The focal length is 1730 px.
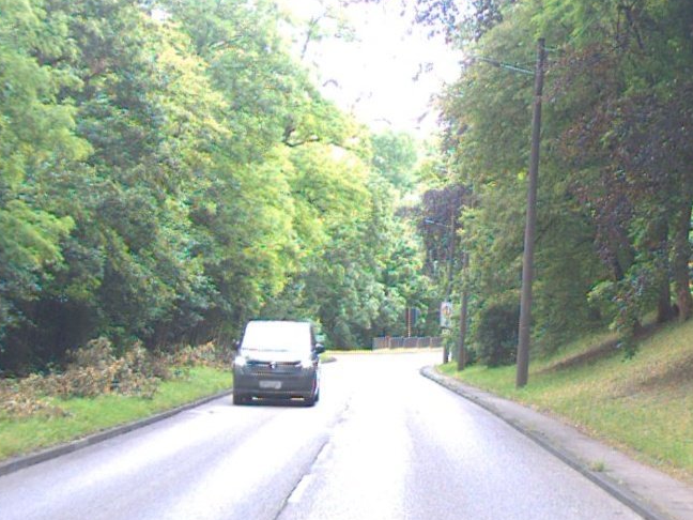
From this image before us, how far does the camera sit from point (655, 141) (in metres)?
33.1

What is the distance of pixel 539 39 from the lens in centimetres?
4953

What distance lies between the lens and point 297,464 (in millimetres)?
21190

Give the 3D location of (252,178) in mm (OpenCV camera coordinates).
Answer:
(-3308, -2761, 62486)

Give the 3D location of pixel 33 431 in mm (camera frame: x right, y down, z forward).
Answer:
(-4010, 2107, 22515)

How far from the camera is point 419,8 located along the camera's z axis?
113ft

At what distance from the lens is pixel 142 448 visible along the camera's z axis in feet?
78.5

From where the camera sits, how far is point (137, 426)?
1118 inches

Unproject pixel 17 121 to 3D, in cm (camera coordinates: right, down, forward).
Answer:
(-486, -195, 2620)

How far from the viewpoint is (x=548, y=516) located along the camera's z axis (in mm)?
15379

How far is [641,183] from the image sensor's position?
35387 millimetres

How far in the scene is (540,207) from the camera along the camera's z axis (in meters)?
51.7
